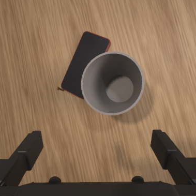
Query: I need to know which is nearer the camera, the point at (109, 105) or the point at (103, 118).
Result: the point at (109, 105)
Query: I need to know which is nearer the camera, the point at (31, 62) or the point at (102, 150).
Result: the point at (102, 150)
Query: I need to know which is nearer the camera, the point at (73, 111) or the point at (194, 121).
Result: the point at (194, 121)
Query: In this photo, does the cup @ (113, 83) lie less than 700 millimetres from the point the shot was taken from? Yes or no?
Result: yes
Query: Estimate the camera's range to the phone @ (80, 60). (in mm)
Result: 314 millimetres
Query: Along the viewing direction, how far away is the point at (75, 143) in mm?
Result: 323 millimetres
